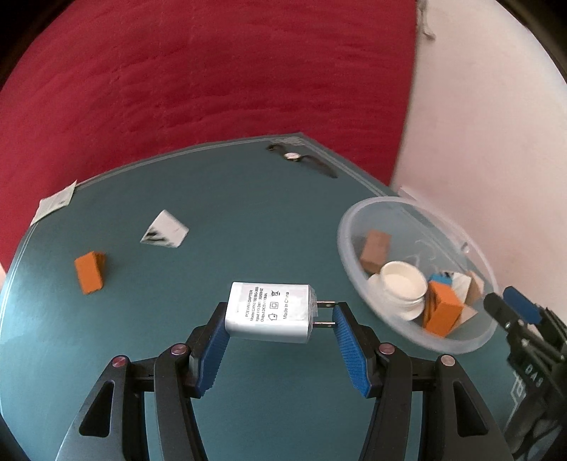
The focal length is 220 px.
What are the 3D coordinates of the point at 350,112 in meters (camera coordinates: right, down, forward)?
(0.206, -0.433, 0.571)

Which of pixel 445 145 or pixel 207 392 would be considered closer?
pixel 207 392

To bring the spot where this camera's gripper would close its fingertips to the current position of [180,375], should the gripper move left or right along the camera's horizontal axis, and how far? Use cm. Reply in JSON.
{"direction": "left", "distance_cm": 3.7}

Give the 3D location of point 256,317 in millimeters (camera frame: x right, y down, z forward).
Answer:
(-14, 32, 100)

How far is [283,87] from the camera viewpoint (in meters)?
0.46

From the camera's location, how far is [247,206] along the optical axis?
28.7 centimetres

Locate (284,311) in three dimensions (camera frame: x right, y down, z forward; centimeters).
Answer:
(0.0, 2.9, 10.2)

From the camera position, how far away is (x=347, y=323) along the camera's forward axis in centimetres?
9.5

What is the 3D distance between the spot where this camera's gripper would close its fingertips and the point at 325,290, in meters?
0.08

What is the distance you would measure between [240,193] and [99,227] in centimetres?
23.1

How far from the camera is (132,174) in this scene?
1.167 feet

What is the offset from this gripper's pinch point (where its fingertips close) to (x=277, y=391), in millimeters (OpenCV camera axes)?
(-5, 67, 3)

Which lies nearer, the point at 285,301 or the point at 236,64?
the point at 285,301

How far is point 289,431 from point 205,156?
0.47m

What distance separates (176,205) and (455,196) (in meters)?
0.86

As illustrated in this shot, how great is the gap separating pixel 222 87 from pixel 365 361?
0.57 m

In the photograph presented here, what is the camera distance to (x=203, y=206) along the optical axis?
284 millimetres

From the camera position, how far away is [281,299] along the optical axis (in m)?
0.11

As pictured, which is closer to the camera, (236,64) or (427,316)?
(427,316)

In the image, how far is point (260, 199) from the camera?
0.993ft

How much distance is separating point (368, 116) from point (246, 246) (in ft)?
2.19

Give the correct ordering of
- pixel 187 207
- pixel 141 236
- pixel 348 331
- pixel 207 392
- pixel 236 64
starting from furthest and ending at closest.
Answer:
1. pixel 236 64
2. pixel 187 207
3. pixel 141 236
4. pixel 207 392
5. pixel 348 331

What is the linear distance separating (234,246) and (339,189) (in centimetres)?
20.2

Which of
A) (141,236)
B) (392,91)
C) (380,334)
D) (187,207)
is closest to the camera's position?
(380,334)

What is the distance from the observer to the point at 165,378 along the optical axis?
56mm

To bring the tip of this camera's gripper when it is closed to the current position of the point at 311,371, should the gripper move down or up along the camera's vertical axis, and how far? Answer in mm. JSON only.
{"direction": "down", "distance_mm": 57}

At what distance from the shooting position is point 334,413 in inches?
4.79
